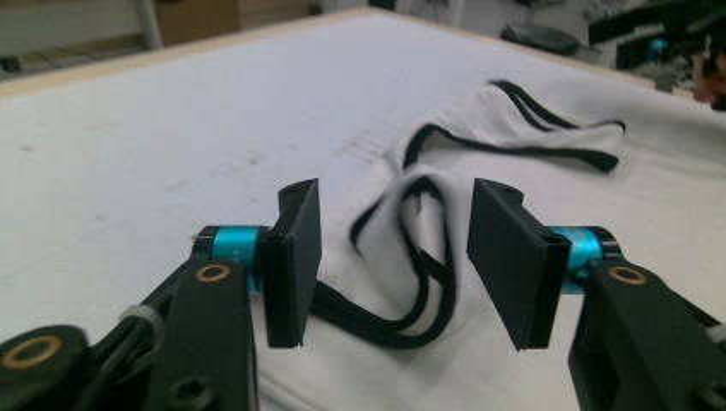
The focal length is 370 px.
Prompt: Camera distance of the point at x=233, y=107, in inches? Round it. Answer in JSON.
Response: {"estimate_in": 12}

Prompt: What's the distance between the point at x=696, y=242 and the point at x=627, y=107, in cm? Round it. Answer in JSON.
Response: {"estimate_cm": 22}

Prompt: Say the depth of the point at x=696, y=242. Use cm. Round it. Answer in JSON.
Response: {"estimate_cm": 23}

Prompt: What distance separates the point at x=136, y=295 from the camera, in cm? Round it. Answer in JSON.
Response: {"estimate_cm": 17}

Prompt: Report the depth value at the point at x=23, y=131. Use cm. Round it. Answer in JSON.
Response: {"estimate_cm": 26}

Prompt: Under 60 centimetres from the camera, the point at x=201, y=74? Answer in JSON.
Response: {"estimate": true}

